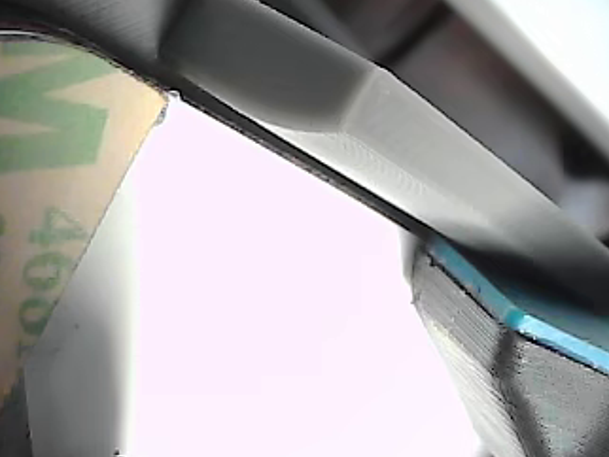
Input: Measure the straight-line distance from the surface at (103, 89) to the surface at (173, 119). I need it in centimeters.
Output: 1.0 cm
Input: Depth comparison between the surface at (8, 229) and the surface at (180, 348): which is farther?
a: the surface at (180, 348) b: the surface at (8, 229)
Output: a
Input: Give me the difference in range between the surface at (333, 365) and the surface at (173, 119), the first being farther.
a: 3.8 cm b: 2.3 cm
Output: a
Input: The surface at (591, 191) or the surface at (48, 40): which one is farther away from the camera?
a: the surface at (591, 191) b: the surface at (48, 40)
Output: a
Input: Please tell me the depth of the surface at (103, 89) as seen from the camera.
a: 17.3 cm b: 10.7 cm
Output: b
